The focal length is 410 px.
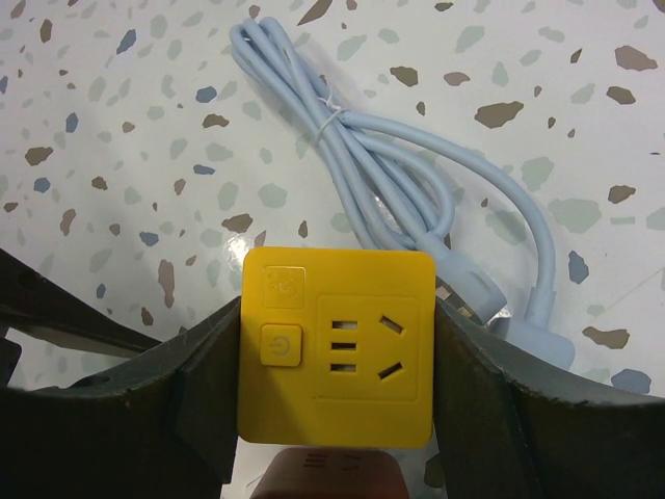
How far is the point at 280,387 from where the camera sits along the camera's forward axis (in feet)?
0.392

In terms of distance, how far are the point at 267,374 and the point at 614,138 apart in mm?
205

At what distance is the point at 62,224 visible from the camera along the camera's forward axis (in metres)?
0.289

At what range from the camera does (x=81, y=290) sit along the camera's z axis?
275 mm

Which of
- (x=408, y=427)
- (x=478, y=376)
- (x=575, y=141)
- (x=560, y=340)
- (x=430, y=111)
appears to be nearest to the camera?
(x=478, y=376)

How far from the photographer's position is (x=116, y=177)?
28.3 cm

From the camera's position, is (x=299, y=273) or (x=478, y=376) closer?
(x=478, y=376)

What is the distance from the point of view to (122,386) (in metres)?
0.069

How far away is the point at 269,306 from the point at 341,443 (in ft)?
0.147

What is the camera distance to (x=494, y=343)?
97 millimetres

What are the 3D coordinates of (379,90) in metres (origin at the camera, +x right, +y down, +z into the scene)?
(0.023, -0.098, 0.242)

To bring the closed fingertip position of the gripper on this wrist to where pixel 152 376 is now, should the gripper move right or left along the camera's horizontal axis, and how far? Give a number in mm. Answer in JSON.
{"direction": "left", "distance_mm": 34}

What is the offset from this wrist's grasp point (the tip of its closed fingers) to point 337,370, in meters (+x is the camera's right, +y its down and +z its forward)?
(0.000, 0.016, -0.029)

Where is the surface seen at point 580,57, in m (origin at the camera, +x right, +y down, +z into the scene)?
(0.128, -0.106, 0.216)

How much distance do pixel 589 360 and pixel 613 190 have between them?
84 millimetres

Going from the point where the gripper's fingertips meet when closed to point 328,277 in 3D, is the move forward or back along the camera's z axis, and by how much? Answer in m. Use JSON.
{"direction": "back", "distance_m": 0.026}

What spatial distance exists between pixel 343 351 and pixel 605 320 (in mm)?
146

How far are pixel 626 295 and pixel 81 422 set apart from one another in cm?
22.1

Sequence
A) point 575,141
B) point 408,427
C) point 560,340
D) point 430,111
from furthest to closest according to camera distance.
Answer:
point 430,111 > point 575,141 > point 560,340 > point 408,427

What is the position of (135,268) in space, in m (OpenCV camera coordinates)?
(-0.135, 0.008, 0.267)

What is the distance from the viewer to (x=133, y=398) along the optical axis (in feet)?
0.210

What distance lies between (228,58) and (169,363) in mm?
249

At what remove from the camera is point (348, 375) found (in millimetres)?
119

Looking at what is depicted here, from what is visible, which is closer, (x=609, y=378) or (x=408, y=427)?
(x=408, y=427)

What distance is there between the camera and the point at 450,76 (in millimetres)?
233

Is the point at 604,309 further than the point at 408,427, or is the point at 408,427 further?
the point at 604,309

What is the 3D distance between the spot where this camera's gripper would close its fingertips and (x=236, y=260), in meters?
0.118
